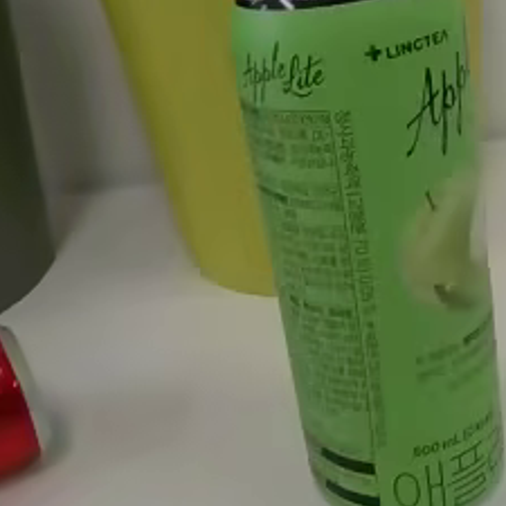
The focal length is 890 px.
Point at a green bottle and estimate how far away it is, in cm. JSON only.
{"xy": [351, 68], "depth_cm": 20.9}
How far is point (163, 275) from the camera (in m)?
0.457
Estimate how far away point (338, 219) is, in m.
0.226
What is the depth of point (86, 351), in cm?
39.8
